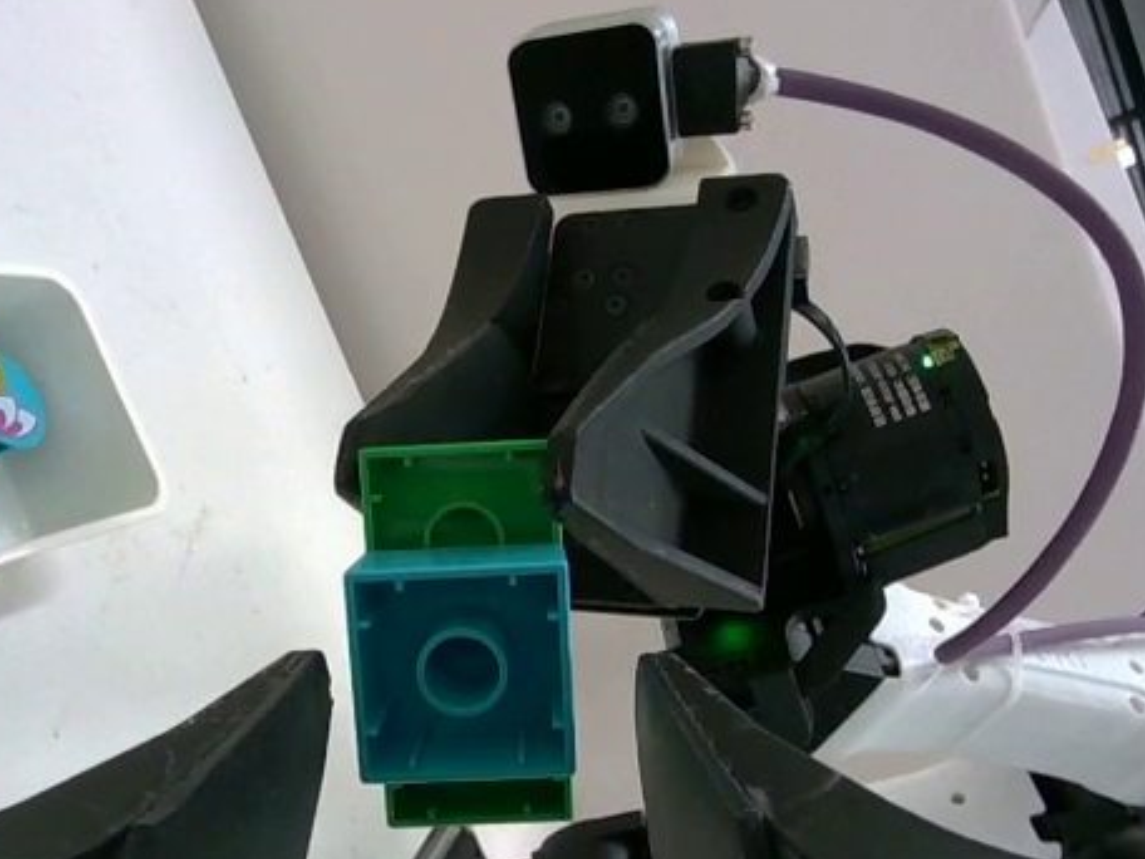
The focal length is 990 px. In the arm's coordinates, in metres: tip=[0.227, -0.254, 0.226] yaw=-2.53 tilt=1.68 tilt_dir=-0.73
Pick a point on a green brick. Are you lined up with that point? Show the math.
Green brick: at (468, 493)
Going straight down, the gripper lands at: (494, 671)
Error right in the image ≈ -0.019 m
Error up in the image ≈ 0.022 m
Image right, in the arm's axes = (cos(yaw), sin(yaw)) = (cos(-2.53), sin(-2.53)) = (-0.819, -0.574)
Image up, in the arm's axes = (-sin(yaw), cos(yaw)) = (0.574, -0.819)
Move = error right * image right + error up * image up = -0.019 * (-0.819, -0.574) + 0.022 * (0.574, -0.819) = (0.028, -0.007) m
Target = tip + move = (0.227, -0.254) + (0.028, -0.007) = (0.255, -0.261) m
Length of the move = sqrt(0.028^2 + (-0.007)^2) = 0.029 m
Lined up (within 0.02 m)? 0.029 >= 0.02, so no
